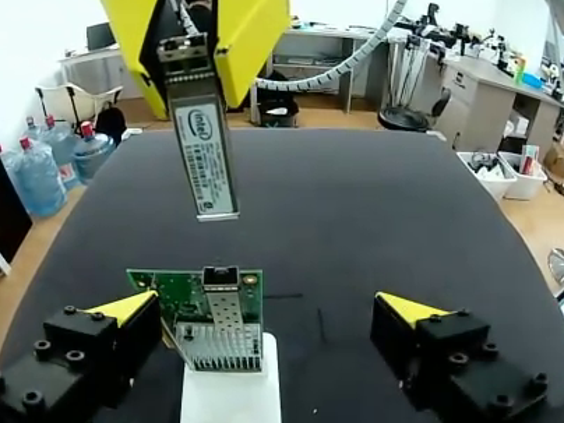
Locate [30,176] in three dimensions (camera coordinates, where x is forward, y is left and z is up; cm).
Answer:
(118.5, 140.3, 16.4)

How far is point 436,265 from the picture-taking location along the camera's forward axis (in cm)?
31.9

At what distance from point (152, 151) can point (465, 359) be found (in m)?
0.538

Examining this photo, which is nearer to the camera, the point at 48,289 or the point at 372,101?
the point at 48,289

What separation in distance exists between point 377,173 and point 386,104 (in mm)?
2330

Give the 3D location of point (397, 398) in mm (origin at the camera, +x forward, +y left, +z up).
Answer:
(206, -102, -166)

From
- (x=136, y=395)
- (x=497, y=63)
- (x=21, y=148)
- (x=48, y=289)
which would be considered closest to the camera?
(x=136, y=395)

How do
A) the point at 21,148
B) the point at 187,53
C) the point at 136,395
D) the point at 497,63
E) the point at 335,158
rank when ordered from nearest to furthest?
the point at 187,53 → the point at 136,395 → the point at 335,158 → the point at 21,148 → the point at 497,63

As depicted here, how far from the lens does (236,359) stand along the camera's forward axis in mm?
192

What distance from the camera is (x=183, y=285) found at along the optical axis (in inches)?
5.26

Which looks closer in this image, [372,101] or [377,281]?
[377,281]

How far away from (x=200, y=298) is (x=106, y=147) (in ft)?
4.906

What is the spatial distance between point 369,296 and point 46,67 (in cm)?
274.8

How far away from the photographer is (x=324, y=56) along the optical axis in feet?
8.192

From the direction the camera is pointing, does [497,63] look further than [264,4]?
Yes

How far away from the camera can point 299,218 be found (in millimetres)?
377

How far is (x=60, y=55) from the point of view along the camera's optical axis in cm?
177.2

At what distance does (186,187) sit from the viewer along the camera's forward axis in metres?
0.416

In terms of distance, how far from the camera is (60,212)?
139.5cm

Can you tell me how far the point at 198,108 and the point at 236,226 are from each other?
29.9cm

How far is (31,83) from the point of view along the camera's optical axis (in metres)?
1.491

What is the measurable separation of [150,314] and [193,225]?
0.894ft

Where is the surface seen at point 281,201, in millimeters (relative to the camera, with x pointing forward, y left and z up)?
(399, 1, 13)
